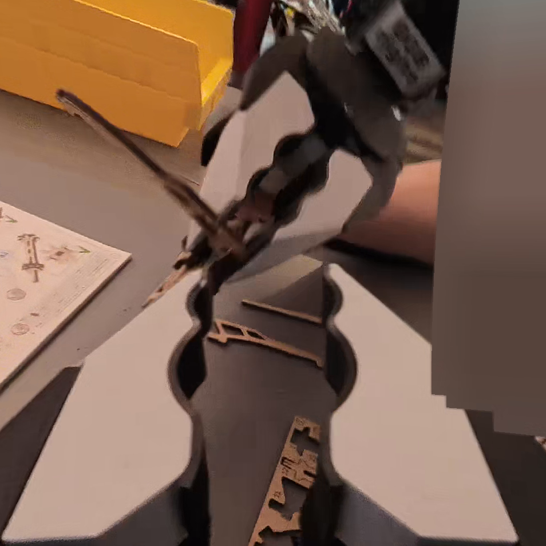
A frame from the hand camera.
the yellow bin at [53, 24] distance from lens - 420 mm
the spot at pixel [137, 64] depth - 435 mm
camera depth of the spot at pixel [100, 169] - 404 mm
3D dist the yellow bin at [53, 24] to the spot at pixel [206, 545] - 435 mm
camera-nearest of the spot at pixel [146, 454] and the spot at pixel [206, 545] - The spot at pixel [146, 454]
